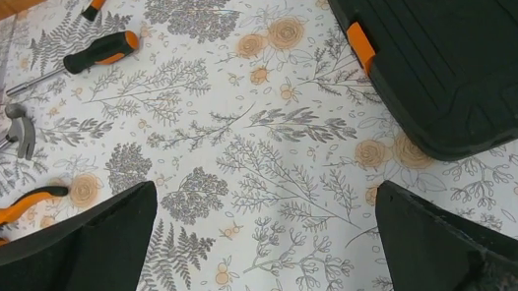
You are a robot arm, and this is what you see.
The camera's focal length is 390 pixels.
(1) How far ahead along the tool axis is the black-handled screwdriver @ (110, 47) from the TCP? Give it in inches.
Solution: 11.2 in.
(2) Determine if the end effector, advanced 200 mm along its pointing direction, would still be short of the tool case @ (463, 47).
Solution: No.
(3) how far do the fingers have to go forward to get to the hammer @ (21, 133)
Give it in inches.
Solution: 8.7 in.
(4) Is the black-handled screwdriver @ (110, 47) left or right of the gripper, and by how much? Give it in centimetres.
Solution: Left: 18.0 cm.
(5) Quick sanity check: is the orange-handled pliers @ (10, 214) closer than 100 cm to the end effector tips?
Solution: Yes.
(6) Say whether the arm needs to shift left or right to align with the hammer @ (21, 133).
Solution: Left.
